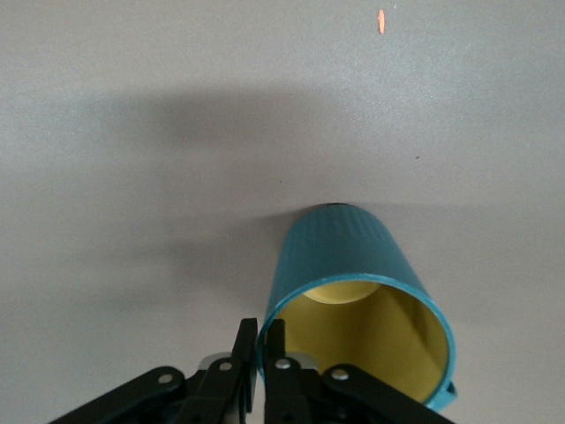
**Question:** The surface at (24, 381) vs the surface at (516, 254), which is nearer the lens?
**Answer:** surface at (516, 254)

**Question:** Straight-line distance, the surface at (410, 147) to the surface at (516, 254)? I need it in inches. Round it. Digits only.
**Answer:** 4

**Question:** Distance between the surface at (481, 94) and the surface at (47, 340) please
I need it in inches. Round it. Digits only.
**Answer:** 13

**Question:** At what distance from the camera does the surface at (410, 147) appear? I need it in inches. Round it. Digits only.
**Answer:** 8

**Question:** Report the point-to-point distance between the surface at (240, 373) and the surface at (24, 381). I need it in inches. Round it. Digits only.
**Answer:** 10

**Question:** How far into the scene is the surface at (47, 340), counting from the camera? I need it in inches. Round it. Digits only.
**Answer:** 10

**Question:** How far does the surface at (240, 373) lie from the point of view of this shot? I need it in inches. Round it. Digits only.
**Answer:** 5

